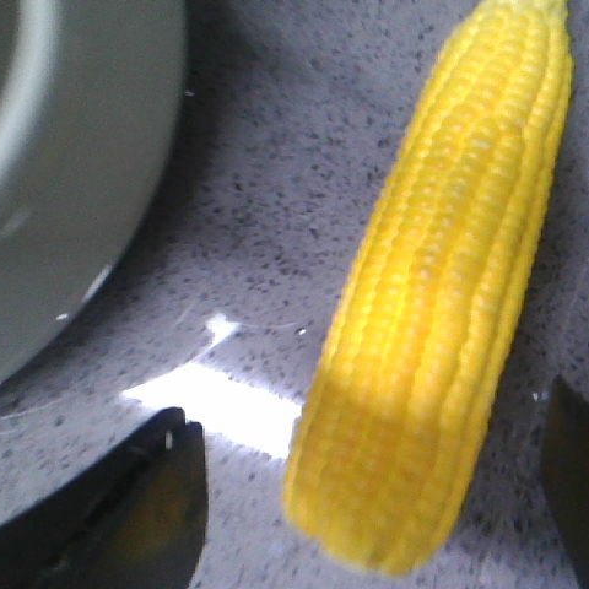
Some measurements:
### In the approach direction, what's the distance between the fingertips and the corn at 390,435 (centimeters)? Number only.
3.1

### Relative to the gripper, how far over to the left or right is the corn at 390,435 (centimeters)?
right: 0.5

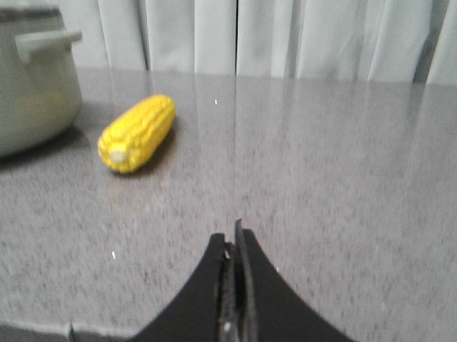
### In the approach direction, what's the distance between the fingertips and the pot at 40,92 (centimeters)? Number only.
26.7

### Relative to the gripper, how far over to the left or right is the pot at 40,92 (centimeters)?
left: 19.6

